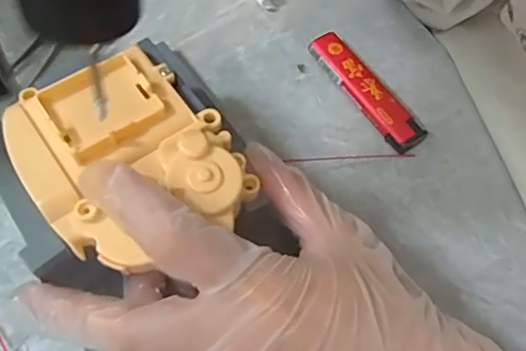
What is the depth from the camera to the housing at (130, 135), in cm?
21.1
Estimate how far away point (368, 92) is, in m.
0.287
